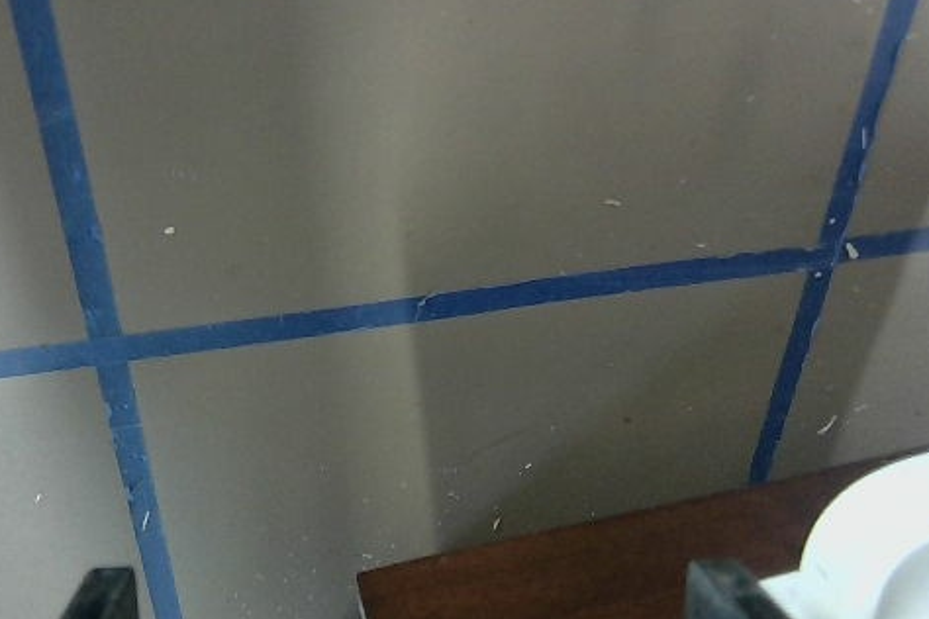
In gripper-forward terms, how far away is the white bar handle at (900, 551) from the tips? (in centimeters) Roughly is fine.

About 4 centimeters.

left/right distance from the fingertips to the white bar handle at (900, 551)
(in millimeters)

Right: 111 millimeters.

